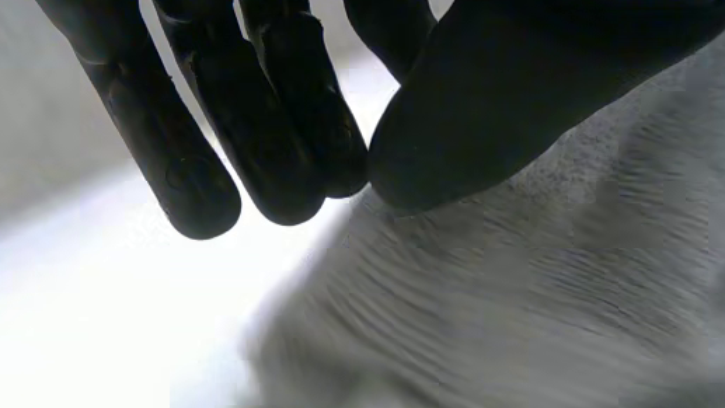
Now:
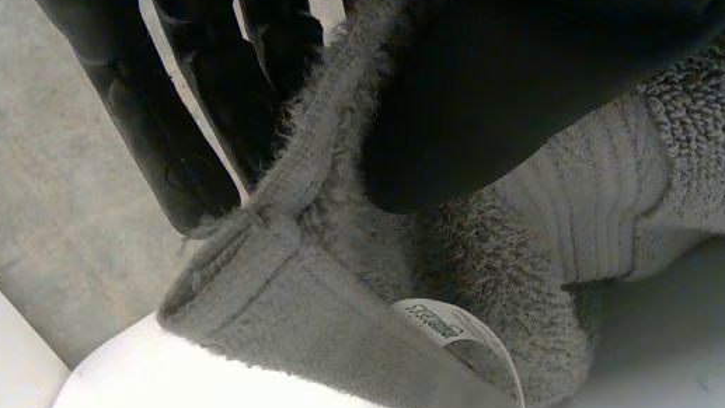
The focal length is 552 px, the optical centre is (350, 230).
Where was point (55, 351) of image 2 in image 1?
out of view
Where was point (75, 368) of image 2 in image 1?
out of view
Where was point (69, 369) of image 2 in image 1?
out of view
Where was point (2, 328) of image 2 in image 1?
out of view
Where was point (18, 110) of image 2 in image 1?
out of view
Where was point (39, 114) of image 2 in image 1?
out of view
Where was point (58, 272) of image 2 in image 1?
out of view
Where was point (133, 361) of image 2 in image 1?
out of view
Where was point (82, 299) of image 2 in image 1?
out of view
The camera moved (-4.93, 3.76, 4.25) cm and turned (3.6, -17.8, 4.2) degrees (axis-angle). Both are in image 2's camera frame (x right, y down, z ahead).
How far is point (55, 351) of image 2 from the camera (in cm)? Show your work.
Same point in image 1: out of view, so can't triangulate
Depth ≈ 64.1 cm
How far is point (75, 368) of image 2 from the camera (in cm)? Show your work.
Same point in image 1: out of view, so can't triangulate
Depth ≈ 64.0 cm
